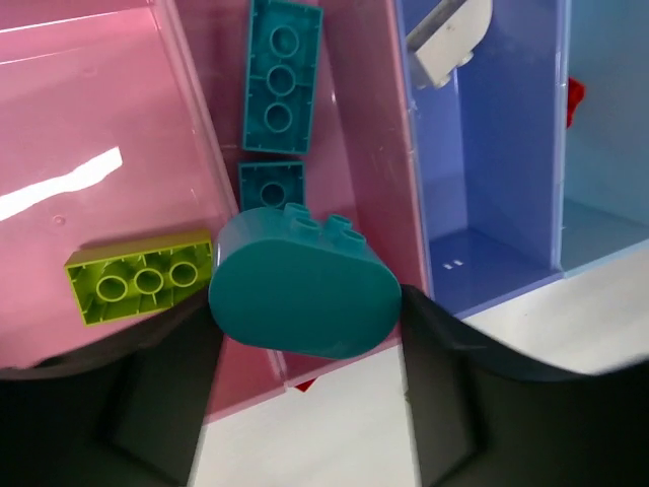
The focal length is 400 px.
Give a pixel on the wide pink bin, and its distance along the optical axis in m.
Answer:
(92, 122), 0.177 m

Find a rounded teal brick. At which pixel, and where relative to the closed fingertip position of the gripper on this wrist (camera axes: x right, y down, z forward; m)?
(305, 294), offset (0.000, -0.002, -0.029)

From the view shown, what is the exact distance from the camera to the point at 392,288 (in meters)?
0.127

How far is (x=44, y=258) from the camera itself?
18.9cm

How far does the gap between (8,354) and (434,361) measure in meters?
0.214

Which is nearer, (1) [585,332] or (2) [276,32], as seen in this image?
(2) [276,32]

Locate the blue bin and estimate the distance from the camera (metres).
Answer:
(487, 172), 0.228 metres

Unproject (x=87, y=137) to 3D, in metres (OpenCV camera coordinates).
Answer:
(-0.107, -0.050, 0.179)

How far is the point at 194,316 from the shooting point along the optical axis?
0.111m

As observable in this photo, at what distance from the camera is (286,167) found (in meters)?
0.189

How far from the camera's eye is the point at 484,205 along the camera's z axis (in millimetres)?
240

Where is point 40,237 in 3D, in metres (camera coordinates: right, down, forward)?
(-0.134, -0.004, 0.186)

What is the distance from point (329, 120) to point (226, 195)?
94 mm

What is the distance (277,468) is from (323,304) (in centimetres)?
21.3

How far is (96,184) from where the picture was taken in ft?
0.611

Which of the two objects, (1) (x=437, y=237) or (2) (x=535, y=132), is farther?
(1) (x=437, y=237)

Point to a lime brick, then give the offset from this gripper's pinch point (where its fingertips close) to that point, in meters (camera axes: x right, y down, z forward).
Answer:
(140, 277), offset (-0.081, -0.002, 0.038)

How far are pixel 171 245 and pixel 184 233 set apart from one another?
1.7 cm

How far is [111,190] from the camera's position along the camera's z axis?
0.189m

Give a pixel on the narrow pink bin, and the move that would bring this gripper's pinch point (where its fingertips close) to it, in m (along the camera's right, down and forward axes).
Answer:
[355, 152], offset (0.022, -0.065, 0.056)

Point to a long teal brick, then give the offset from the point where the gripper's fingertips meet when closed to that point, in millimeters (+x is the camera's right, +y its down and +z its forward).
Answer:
[281,76], offset (-13, -92, 26)

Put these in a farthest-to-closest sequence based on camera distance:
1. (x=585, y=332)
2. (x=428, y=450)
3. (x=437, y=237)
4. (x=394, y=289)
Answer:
(x=585, y=332), (x=437, y=237), (x=394, y=289), (x=428, y=450)

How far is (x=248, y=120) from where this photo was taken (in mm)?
176
